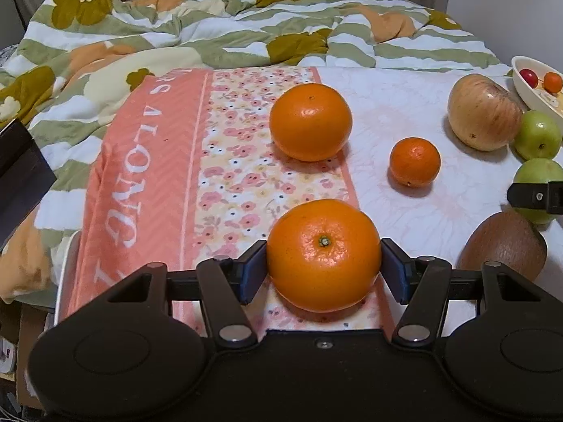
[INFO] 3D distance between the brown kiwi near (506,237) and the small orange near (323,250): 11.2 centimetres
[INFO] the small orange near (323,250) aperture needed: 5.2 centimetres
